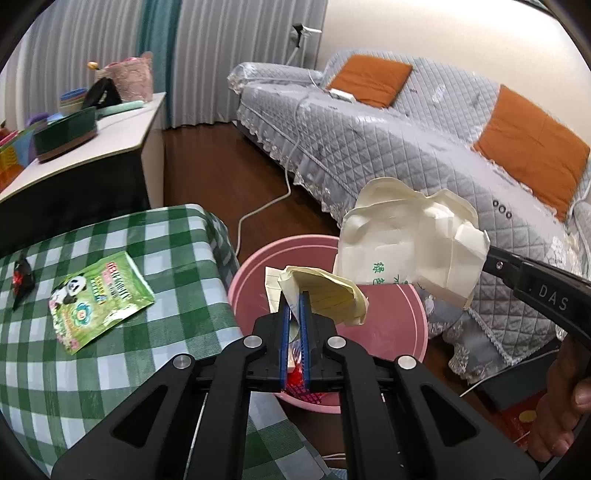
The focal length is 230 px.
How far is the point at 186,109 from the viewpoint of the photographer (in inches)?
63.37

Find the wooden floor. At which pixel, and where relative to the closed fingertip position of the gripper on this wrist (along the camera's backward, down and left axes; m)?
(221, 178), offset (-0.917, -0.343, 0.364)

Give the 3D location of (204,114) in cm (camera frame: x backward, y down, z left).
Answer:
(-173.2, -115.5, 83.1)

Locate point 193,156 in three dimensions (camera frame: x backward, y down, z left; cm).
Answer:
(-122.7, -51.7, 62.4)

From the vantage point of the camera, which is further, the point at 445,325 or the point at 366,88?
the point at 366,88

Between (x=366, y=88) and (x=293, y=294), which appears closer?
(x=293, y=294)

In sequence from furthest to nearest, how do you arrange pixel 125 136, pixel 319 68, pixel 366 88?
pixel 319 68 > pixel 366 88 > pixel 125 136

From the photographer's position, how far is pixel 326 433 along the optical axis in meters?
0.331

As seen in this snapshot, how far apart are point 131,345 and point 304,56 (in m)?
2.397

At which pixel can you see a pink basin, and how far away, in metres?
(391,314), 0.306 metres

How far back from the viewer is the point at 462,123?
2.478ft

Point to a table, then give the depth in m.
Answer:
[178,258], 0.222 m

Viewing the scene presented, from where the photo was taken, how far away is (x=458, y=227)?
143mm

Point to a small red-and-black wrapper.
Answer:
(21,280)

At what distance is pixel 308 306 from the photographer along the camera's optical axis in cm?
10.3

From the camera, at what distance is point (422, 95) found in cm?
89.7

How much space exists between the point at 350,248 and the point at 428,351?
1.674 feet

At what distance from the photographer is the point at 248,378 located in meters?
0.063

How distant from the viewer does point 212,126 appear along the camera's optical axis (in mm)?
1802

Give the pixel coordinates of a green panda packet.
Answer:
(97, 299)

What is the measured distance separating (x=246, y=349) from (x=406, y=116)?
132.9 centimetres

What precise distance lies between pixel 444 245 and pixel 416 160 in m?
0.370
